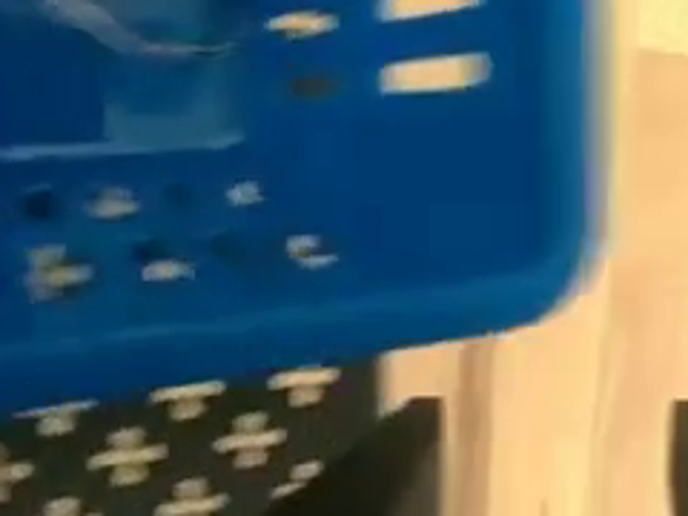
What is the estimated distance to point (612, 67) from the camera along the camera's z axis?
0.31 metres

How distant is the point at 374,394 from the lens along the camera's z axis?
286 mm

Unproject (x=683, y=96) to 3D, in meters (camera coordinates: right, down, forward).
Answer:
(0.122, -0.058, 0.319)

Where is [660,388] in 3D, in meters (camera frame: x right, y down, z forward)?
(0.118, 0.048, 0.332)

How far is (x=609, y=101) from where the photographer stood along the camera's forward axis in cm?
30.8

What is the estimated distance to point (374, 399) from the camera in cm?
28.6

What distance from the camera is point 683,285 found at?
330 mm

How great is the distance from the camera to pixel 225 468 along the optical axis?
26.8 centimetres

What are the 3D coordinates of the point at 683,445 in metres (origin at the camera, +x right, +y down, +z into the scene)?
(0.037, 0.020, 0.095)

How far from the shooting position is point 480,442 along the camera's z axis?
30.6 cm

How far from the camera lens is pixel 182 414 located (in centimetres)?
26.3

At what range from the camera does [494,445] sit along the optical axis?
1.011 ft
